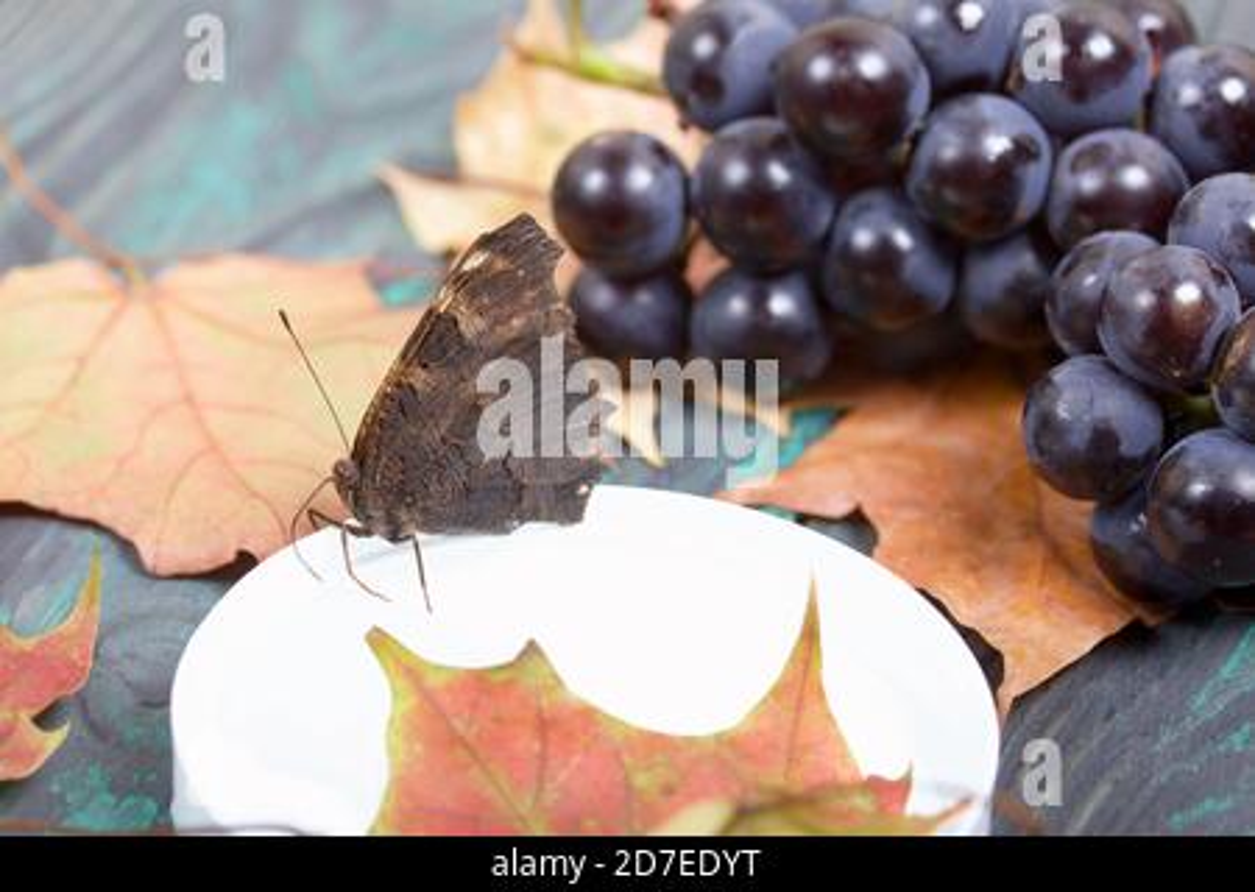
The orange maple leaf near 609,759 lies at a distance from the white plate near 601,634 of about 1.1 in.
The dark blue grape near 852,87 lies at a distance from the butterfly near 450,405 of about 2.1 in.
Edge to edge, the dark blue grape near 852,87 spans 0.6 in.
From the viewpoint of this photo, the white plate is 11.4 in away.
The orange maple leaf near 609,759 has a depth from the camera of 10.4 in.
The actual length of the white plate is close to 2.8 in.
